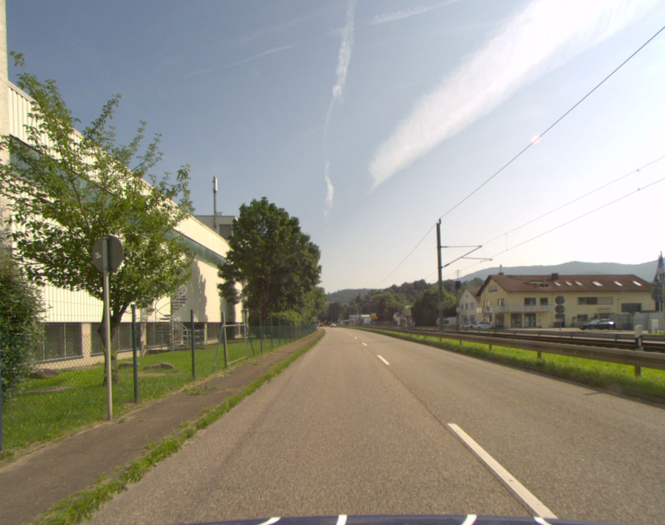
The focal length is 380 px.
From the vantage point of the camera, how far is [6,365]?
20.4ft

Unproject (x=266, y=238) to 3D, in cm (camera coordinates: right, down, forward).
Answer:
(-557, -190, 3335)

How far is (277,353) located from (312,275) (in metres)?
11.7

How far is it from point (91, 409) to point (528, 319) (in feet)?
228

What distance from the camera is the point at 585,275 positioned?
2775 inches

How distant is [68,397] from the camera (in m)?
7.89

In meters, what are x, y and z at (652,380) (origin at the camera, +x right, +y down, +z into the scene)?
(7.11, 2.59, 7.94)

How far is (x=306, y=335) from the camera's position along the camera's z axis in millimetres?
40362

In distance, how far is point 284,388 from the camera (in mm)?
9557

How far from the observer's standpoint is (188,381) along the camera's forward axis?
1003 cm

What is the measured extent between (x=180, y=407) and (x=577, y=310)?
241 ft

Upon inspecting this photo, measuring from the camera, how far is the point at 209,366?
13.5 m

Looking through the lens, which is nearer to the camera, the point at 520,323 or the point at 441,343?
the point at 441,343

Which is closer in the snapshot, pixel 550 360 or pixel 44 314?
pixel 44 314

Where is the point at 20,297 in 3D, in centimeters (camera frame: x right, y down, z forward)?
(-517, 61, 649)

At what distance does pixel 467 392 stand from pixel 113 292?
8.36 m

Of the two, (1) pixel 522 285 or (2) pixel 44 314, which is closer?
(2) pixel 44 314

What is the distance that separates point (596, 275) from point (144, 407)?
3271 inches

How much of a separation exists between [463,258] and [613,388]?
2489cm

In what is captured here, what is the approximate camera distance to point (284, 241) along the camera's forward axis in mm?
29700

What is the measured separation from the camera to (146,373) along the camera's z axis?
1233 cm

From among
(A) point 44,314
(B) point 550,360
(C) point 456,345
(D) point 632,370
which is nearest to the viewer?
(A) point 44,314

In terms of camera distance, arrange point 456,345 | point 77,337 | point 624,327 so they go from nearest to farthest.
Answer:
point 77,337, point 456,345, point 624,327
